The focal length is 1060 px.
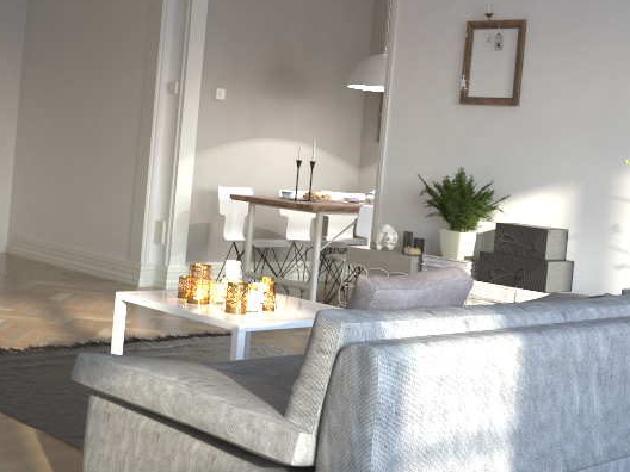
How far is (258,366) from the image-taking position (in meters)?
3.20

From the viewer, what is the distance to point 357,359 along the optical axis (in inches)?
89.8

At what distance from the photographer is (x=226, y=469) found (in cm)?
258

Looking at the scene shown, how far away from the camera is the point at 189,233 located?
26.7 ft

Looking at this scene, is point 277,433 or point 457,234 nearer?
point 277,433

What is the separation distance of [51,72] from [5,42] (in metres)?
0.58

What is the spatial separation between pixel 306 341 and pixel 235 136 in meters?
2.63

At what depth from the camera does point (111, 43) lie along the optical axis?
818cm

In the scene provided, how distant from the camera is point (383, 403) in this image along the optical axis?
2.27 m

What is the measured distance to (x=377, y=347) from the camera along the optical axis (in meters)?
2.28

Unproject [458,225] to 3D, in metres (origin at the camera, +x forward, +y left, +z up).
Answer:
(5.69, -0.77, 0.06)

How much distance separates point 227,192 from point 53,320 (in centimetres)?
215

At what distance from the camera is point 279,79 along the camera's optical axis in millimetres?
8595

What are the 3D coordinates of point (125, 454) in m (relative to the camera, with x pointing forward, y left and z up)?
(2.87, 0.50, -0.58)

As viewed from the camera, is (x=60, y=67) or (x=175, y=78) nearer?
(x=175, y=78)

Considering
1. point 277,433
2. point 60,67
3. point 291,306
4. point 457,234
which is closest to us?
point 277,433

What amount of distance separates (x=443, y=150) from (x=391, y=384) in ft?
12.7

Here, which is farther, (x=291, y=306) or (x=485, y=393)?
(x=291, y=306)

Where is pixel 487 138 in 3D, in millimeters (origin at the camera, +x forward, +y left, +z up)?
(5820, -954, 538)

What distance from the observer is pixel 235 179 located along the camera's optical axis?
8.39 meters

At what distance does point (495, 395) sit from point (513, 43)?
351cm

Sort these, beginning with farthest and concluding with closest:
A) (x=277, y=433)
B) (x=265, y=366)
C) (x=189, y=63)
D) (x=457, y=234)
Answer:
(x=189, y=63), (x=457, y=234), (x=265, y=366), (x=277, y=433)

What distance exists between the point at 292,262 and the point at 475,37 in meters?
3.50
